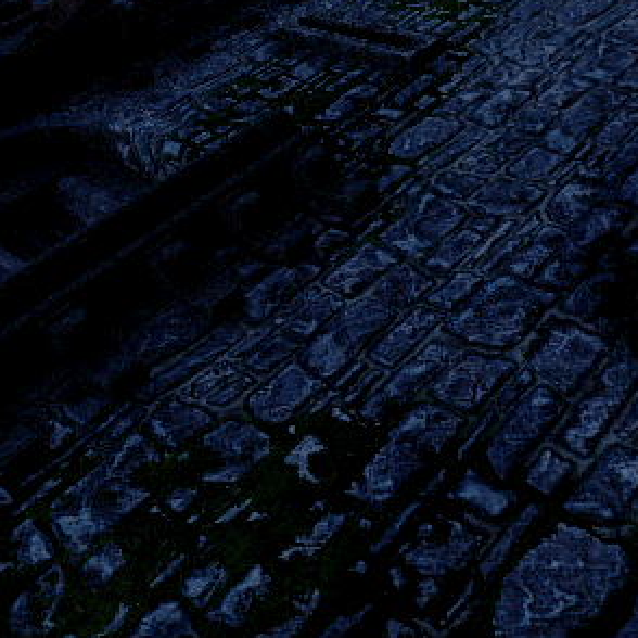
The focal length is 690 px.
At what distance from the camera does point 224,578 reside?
4034 millimetres

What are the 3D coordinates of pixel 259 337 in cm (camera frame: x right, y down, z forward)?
(-47, 16, 553)

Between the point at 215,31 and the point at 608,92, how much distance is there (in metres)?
5.69

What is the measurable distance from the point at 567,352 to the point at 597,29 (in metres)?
5.51

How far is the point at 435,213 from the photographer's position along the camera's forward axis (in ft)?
21.0

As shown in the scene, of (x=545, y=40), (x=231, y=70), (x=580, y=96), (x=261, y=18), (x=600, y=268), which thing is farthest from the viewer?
(x=261, y=18)

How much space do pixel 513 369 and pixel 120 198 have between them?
5.21m

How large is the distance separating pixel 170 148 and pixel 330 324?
3.38m

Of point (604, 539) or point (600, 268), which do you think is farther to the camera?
point (600, 268)

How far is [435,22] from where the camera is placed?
9.51m

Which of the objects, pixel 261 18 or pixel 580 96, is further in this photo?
pixel 261 18

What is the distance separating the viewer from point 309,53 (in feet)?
30.8

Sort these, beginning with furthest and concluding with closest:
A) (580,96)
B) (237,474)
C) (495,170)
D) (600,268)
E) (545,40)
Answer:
(545,40), (580,96), (495,170), (600,268), (237,474)

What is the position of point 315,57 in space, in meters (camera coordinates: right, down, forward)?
(-0.03, -3.35, 9.26)

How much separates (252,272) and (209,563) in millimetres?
2772

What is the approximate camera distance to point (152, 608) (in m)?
3.96

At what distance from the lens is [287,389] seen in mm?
5073

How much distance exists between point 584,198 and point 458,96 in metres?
2.35

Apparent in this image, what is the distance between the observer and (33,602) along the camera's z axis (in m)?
4.11

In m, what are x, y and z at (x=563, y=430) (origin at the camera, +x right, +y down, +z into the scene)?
(1.59, 0.74, 4.45)

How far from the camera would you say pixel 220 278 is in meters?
6.16

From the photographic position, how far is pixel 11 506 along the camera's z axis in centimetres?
466

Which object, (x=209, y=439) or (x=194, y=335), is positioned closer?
(x=209, y=439)
